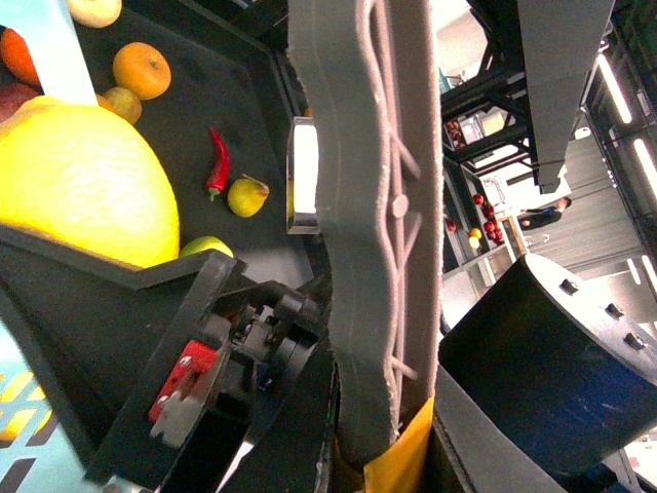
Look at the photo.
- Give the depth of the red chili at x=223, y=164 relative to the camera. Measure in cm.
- 74.9 cm.
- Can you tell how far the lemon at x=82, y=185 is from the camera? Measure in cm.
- 11.9 cm.
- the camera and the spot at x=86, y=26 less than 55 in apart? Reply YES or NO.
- YES.
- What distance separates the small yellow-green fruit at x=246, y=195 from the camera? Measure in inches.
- 28.9 in.
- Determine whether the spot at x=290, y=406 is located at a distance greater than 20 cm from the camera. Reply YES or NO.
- NO.
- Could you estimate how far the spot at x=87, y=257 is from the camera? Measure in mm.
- 112 mm.
